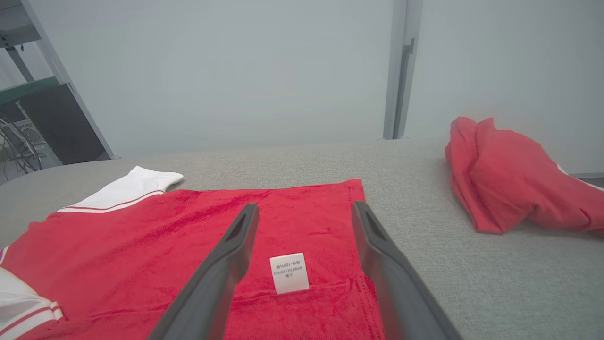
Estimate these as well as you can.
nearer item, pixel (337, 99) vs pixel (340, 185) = pixel (340, 185)
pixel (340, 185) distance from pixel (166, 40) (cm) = 66.9
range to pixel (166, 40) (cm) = 62.4
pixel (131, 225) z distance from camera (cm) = 26.6
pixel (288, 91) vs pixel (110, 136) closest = pixel (288, 91)
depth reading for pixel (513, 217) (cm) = 21.2
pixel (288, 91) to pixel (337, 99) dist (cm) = 14.6
